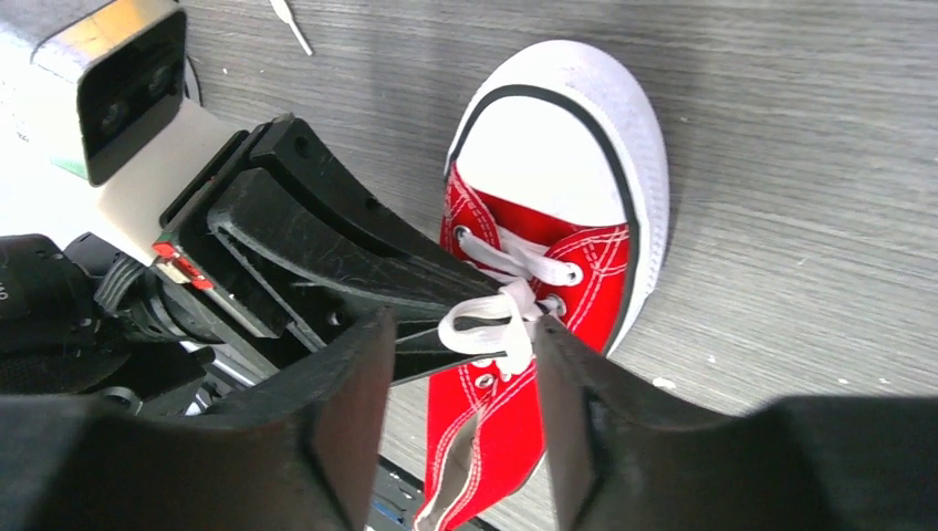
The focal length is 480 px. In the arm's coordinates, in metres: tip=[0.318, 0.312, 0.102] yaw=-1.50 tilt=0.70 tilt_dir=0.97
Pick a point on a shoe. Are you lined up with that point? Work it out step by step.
Shoe: at (555, 215)
Spot straight below the gripper: (499, 290)
Gap right in the image: about 0.011 m
Gap up in the image: about 0.024 m
Image right, in the arm's axes = (cos(yaw), sin(yaw)) = (cos(-1.50), sin(-1.50)) = (0.071, -0.997)
Image up, in the arm's axes = (-sin(yaw), cos(yaw)) = (0.997, 0.071)
Move = gap right * image right + gap up * image up = 0.011 * (0.071, -0.997) + 0.024 * (0.997, 0.071) = (0.025, -0.009) m
Goal = tip + move = (0.318, 0.312) + (0.025, -0.009) = (0.343, 0.303) m
Length of the move = sqrt(0.025^2 + (-0.009)^2) = 0.027 m
Lined up (within 0.02 m)? 0.027 >= 0.02, so no
